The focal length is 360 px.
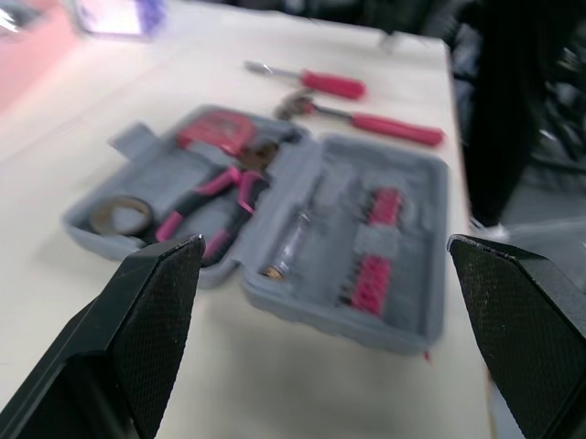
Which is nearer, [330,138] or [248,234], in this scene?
[248,234]

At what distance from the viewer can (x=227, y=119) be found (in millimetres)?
349

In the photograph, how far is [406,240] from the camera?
257 mm

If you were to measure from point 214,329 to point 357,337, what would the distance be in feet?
0.262

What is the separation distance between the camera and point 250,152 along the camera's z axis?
320 mm

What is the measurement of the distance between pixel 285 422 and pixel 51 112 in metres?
0.396

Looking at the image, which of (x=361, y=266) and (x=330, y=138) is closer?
(x=361, y=266)

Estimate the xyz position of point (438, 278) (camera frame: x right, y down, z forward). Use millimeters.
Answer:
(93, 39, 228)

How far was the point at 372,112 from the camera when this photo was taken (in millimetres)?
425

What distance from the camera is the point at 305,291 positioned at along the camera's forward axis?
0.219 meters

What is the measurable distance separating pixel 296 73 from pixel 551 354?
47.5cm

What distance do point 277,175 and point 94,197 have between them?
138 millimetres

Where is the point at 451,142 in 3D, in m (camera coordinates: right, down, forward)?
(0.173, -0.080, 0.390)

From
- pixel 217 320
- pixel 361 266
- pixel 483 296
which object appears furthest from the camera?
pixel 361 266

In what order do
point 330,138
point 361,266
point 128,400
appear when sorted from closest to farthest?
point 128,400 < point 361,266 < point 330,138

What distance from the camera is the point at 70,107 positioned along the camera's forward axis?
15.72 inches

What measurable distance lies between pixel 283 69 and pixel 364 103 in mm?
136

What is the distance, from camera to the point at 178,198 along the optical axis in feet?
0.899

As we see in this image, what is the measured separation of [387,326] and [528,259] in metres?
0.133

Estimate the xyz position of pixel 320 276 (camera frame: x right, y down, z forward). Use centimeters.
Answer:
(1.8, 3.8, 22.9)

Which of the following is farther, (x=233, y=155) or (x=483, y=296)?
(x=233, y=155)

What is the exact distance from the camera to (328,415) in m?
0.173

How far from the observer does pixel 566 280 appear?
6.9 cm
